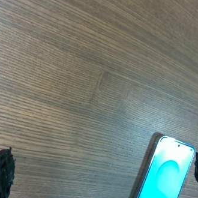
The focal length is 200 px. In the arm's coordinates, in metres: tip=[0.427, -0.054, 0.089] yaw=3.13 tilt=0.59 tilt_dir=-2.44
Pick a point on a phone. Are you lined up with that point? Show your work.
Phone: at (168, 175)
Where the gripper would land: (58, 119)
Offset right in the image ≈ 0.139 m
Offset up in the image ≈ -0.084 m
Image right, in the arm's axes = (cos(yaw), sin(yaw)) = (cos(3.13), sin(3.13)) = (-1.000, 0.012)
Image up, in the arm's axes = (-sin(yaw), cos(yaw)) = (-0.012, -1.000)
Move = offset right · image right + offset up · image up = 0.139 · (-1.000, 0.012) + (-0.084) · (-0.012, -1.000) = (-0.138, 0.086) m
New position = tip + move = (0.427, -0.054) + (-0.138, 0.086) = (0.289, 0.032) m
Length of the move = √((-0.138)² + 0.086²) = 0.163 m
Lined up (within 0.02 m)? 0.163 ≥ 0.02, so no
